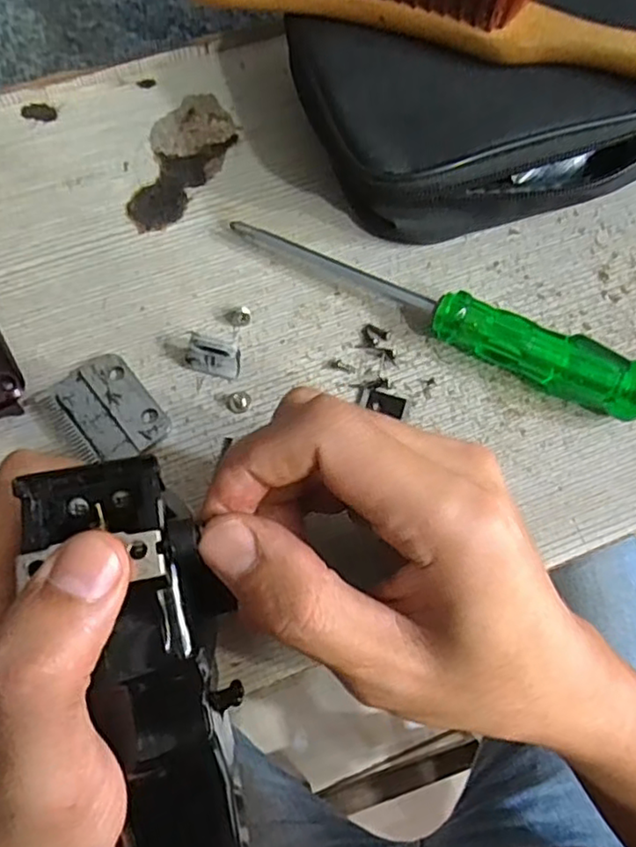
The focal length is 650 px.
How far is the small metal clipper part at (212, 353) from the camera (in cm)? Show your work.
Endpoints: (185, 349), (240, 365)
Real size: about 2.4 cm
Size in pixels = sqrt((240 - 185)^2 + (365 - 349)^2) = 57 px
Depth = focal length * real size / size in pixels = 650 * 2.4 / 57 = 27.4 cm
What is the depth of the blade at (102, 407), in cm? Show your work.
Endpoints: (80, 364), (148, 451)
Real size: about 4.6 cm
Size in pixels = sqrt((148 - 80)^2 + (451 - 364)^2) = 110 px
Depth = focal length * real size / size in pixels = 650 * 4.6 / 110 = 27.2 cm
